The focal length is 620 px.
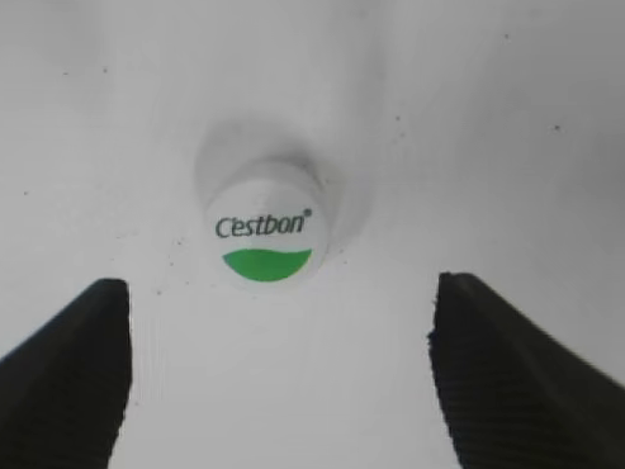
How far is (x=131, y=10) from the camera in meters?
0.125

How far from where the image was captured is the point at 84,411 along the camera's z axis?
9.7 cm

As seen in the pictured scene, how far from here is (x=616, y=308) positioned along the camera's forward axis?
0.145m

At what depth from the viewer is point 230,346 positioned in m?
0.154

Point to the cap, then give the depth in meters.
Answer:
(264, 233), 0.131 meters

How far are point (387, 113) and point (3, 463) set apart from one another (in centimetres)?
9.4

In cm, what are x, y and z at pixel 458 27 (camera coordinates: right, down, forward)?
(2.9, -4.1, 12.4)

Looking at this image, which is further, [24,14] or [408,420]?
[408,420]

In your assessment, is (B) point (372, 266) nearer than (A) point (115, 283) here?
No

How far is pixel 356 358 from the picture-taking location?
0.153 m

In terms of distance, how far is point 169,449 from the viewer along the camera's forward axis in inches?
6.56

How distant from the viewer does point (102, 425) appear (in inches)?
4.14

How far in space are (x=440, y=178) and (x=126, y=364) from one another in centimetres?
7.5

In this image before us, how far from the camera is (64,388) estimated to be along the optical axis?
89 millimetres

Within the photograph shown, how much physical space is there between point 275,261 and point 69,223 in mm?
51

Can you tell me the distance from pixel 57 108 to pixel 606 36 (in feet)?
0.376

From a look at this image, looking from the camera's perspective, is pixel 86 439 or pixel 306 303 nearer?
pixel 86 439

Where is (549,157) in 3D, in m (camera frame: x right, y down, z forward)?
(0.050, -0.016, 0.133)
